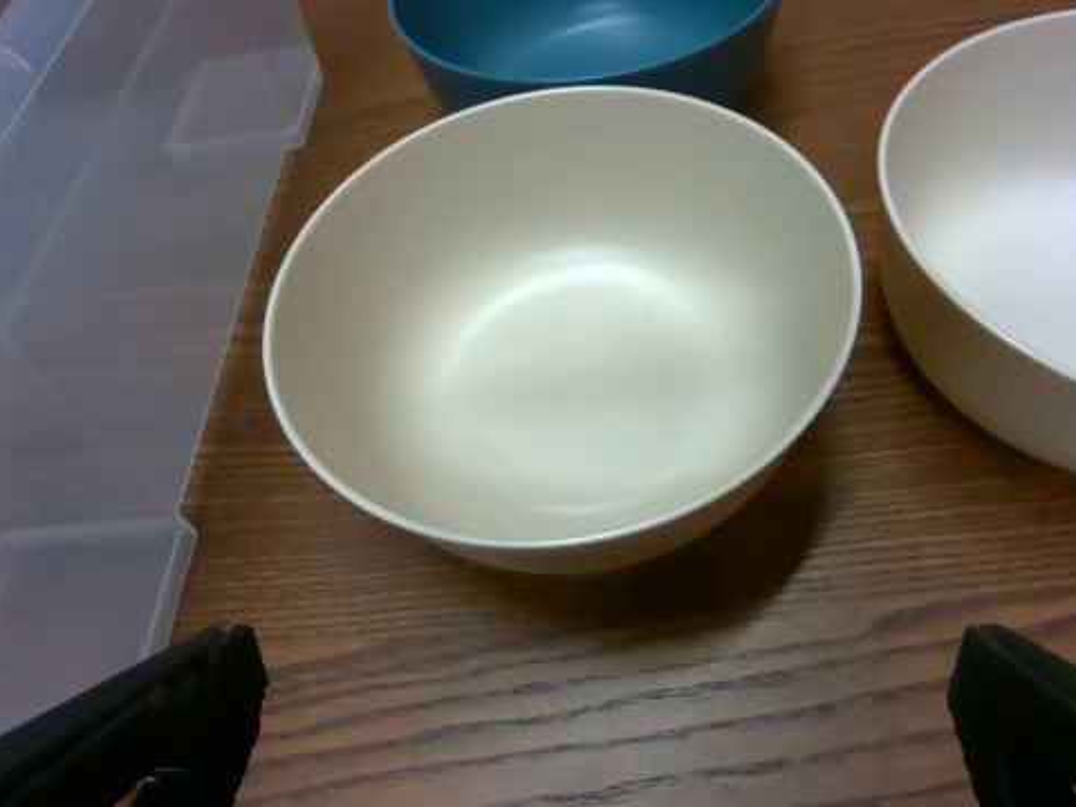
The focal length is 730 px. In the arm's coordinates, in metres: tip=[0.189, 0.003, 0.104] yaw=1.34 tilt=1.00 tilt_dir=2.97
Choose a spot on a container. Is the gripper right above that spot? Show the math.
Container: at (97, 119)
Going straight down, the gripper lands at: (637, 766)
Offset right in the image ≈ -0.145 m
Offset up in the image ≈ 0.154 m
Image right, in the arm's axes = (cos(yaw), sin(yaw)) = (cos(1.34), sin(1.34)) = (0.229, 0.973)
Image up, in the arm's axes = (-sin(yaw), cos(yaw)) = (-0.973, 0.229)
Move = offset right * image right + offset up * image up = -0.145 * (0.229, 0.973) + 0.154 * (-0.973, 0.229) = (-0.183, -0.106) m
New position = tip + move = (0.189, 0.003) + (-0.183, -0.106) = (0.006, -0.103) m
Distance to move = sqrt((-0.183)^2 + (-0.106)^2) = 0.211 m
Lined up (within 0.02 m)? 0.211 >= 0.02, so no
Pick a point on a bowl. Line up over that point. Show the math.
Bowl: at (566, 299)
Going straight down, the gripper lands at: (637, 766)
Offset right in the image ≈ -0.024 m
Offset up in the image ≈ 0.160 m
Image right, in the arm's axes = (cos(yaw), sin(yaw)) = (cos(1.34), sin(1.34)) = (0.229, 0.973)
Image up, in the arm's axes = (-sin(yaw), cos(yaw)) = (-0.973, 0.229)
Move = offset right * image right + offset up * image up = -0.024 * (0.229, 0.973) + 0.160 * (-0.973, 0.229) = (-0.161, 0.013) m
New position = tip + move = (0.189, 0.003) + (-0.161, 0.013) = (0.028, 0.016) m
Distance to move = sqrt((-0.161)^2 + 0.013^2) = 0.162 m
Already lined up (within 0.02 m)? 0.162 >= 0.02, so no
